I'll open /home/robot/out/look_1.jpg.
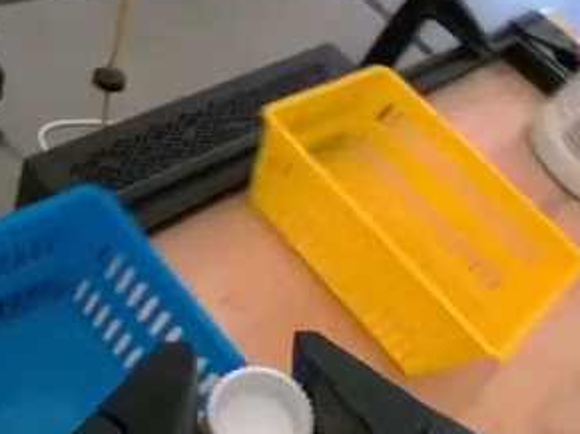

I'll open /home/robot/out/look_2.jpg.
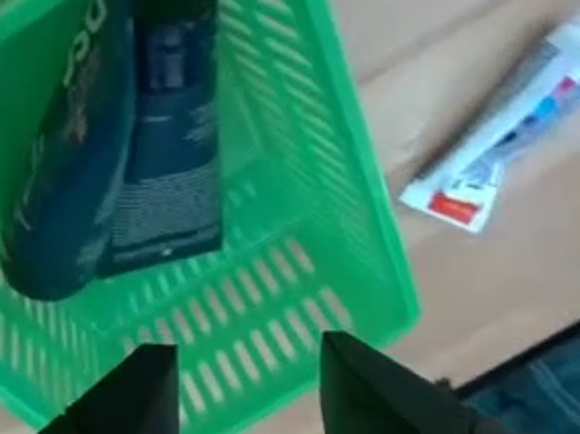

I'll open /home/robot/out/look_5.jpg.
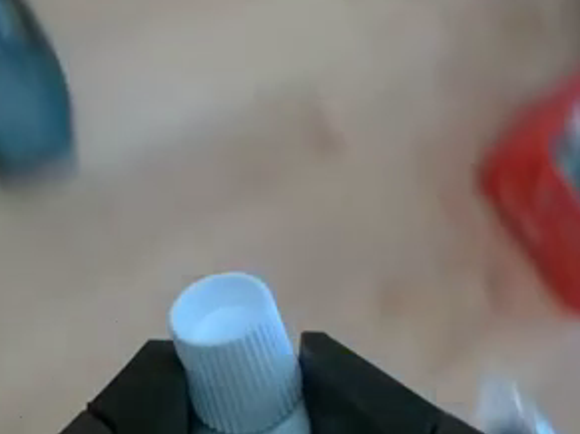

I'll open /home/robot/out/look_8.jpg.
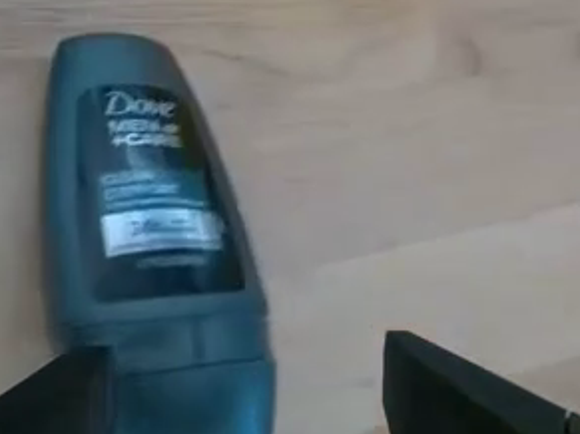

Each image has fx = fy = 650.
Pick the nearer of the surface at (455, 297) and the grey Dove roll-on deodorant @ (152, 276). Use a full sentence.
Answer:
Depth-wise, of the surface at (455, 297) and the grey Dove roll-on deodorant @ (152, 276), the nearer is the grey Dove roll-on deodorant @ (152, 276).
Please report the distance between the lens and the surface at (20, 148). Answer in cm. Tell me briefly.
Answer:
The depth at the surface at (20, 148) is 15.2 centimeters.
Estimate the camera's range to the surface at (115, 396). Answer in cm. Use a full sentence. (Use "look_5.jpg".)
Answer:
The distance from the camera to the surface at (115, 396) is 7.6 centimeters.
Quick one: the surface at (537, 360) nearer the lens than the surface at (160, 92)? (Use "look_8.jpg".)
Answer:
Nope.
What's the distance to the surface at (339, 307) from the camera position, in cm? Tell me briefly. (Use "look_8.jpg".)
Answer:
The surface at (339, 307) sits 18.4 centimeters from the camera.
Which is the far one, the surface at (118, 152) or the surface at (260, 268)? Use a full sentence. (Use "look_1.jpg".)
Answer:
Of the surface at (118, 152) and the surface at (260, 268), the one with the larger depth is the surface at (118, 152).
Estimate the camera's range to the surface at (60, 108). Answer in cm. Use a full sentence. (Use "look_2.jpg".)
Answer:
The distance between the camera and the surface at (60, 108) comes out to 15.9 centimeters.
